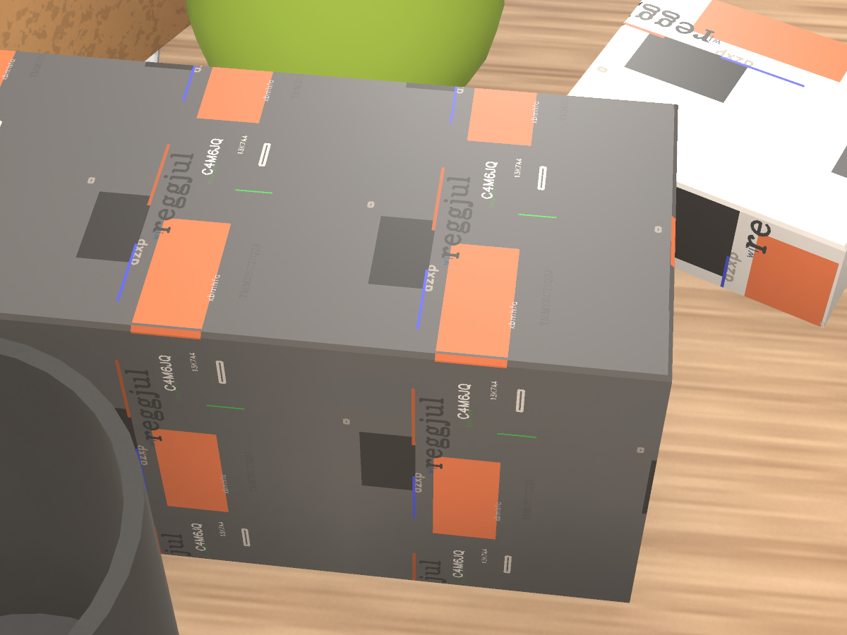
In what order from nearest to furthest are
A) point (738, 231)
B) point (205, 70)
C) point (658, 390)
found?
point (658, 390) < point (205, 70) < point (738, 231)

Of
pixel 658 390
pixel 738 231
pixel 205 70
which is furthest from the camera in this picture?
pixel 738 231

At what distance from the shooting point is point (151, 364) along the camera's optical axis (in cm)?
27.9

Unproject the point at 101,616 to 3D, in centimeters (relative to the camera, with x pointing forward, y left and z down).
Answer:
(21.9, 4.4, 4.1)

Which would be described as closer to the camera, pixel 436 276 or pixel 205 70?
pixel 436 276

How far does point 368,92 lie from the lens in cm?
31.2

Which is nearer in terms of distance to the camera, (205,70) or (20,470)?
(20,470)

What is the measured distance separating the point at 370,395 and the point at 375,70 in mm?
115

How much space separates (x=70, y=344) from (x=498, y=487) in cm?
8.2

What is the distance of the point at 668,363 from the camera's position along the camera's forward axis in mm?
267

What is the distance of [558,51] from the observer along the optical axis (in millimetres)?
436

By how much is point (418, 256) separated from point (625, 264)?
3.7 centimetres

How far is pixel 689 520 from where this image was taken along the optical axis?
13.22 inches

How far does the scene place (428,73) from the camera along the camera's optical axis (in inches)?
14.78

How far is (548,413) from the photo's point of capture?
276 mm

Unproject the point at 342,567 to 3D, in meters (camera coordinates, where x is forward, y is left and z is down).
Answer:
(0.322, 0.016, 0.051)

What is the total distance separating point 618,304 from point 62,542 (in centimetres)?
11.0

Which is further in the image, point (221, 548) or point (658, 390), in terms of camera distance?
point (221, 548)

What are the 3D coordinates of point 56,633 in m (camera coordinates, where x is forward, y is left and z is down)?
(0.310, 0.072, 0.062)

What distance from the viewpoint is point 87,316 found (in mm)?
274

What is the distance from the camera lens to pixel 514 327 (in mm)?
272

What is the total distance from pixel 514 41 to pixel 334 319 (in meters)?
0.187

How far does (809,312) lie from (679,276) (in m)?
0.032
